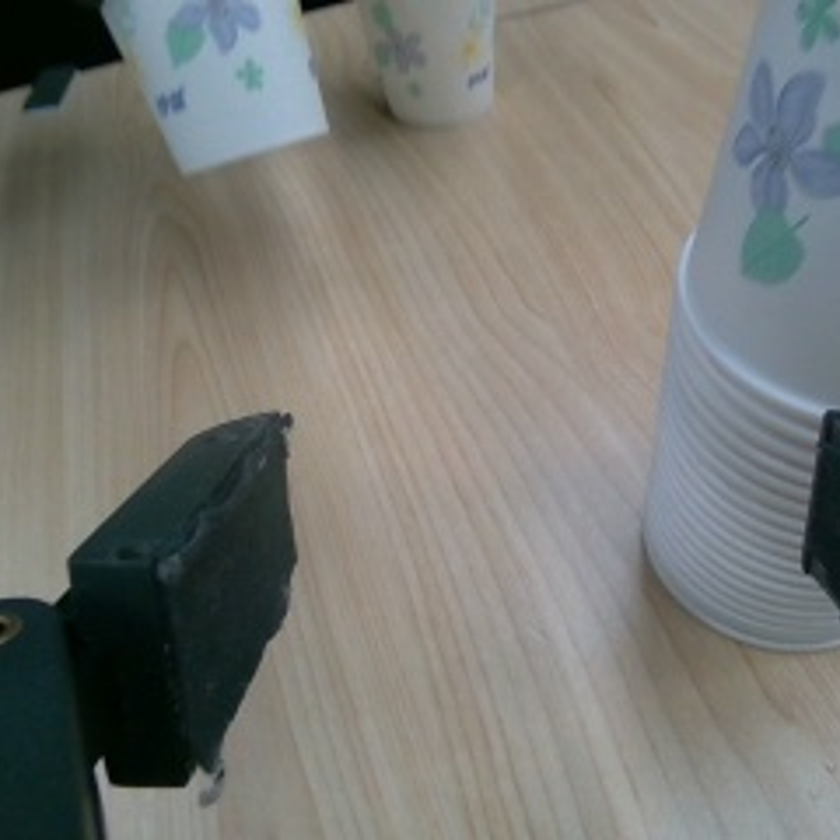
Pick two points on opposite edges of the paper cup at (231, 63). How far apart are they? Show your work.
True size ≈ 5.2 cm
Opposite edges: (146, 88), (304, 42)
Apparent size = √((304 - 146)² + (88 - 42)²) = 165 px
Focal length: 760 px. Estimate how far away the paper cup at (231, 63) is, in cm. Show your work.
Depth = focal length · true size / apparent size = 760 · 5.2 / 165 = 24.0 cm
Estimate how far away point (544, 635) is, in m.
0.207
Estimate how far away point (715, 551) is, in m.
0.177
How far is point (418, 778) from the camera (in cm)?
18.7
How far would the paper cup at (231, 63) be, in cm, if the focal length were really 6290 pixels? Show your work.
Depth = focal length · true size / apparent size = 6290 · 5.2 / 165 = 198.2 cm
